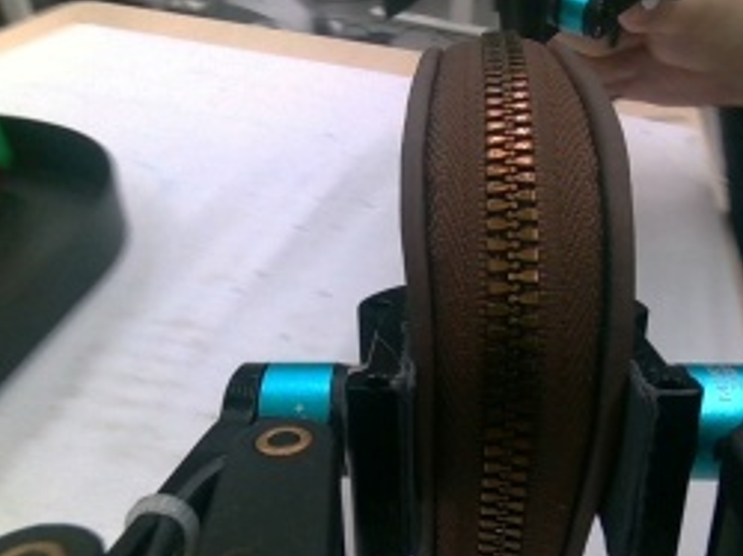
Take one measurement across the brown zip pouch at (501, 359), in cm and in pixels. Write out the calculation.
True span ≈ 2.8 cm
Edge pixels: (415, 362), (632, 355)
Span in pixels = √((632 - 415)² + (362 - 355)²) = 217 px
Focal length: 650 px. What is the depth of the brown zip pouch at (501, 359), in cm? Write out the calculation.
Depth = focal length · true span / span in pixels = 650 · 2.8 / 217 = 8.4 cm
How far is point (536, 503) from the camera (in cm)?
8.7
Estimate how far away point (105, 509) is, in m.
0.202
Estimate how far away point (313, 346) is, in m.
0.266
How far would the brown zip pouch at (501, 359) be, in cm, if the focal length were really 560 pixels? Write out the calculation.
Depth = focal length · true span / span in pixels = 560 · 2.8 / 217 = 7.2 cm
